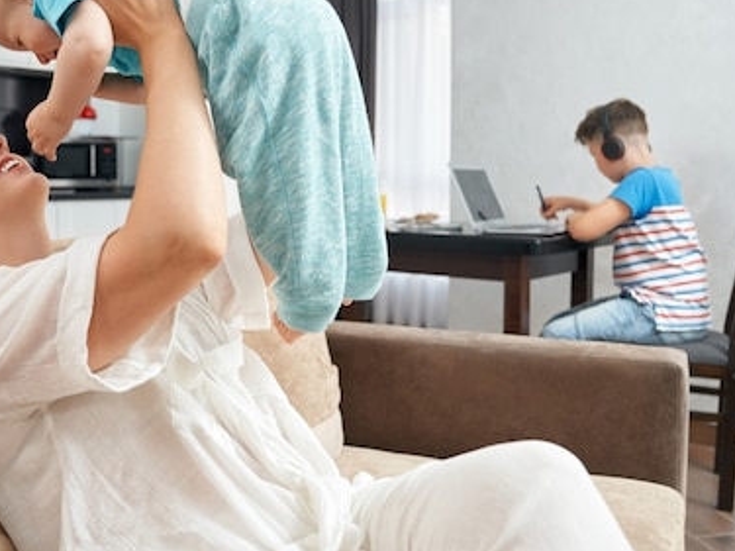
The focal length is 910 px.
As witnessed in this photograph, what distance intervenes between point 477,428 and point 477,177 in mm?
1740

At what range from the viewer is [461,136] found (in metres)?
4.09

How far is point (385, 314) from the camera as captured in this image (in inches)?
229

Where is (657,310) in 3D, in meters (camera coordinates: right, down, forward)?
(0.91, 0.11, 2.94)

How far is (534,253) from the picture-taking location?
2.78 meters

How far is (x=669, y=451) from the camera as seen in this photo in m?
1.72

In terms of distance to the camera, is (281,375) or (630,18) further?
(630,18)

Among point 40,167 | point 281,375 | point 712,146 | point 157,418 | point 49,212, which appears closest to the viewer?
point 157,418

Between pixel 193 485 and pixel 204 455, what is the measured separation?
35 millimetres

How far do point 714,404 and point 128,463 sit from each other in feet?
9.55

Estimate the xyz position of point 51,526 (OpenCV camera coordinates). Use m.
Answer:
(-0.35, 0.28, 1.00)

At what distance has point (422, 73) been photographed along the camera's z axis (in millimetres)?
5400

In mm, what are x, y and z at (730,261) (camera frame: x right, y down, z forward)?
(1337, -53, 3458)

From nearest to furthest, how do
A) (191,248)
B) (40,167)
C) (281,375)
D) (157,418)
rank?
(191,248) < (157,418) < (281,375) < (40,167)

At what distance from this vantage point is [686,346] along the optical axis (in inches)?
113

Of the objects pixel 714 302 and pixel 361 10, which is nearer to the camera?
pixel 714 302

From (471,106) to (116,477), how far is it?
3.27 metres

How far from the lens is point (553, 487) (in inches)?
38.1

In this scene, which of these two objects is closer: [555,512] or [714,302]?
[555,512]

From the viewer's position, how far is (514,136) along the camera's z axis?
3.91 metres

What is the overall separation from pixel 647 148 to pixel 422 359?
1.64 meters

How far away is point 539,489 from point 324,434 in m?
0.79

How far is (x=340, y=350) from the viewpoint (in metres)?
1.91
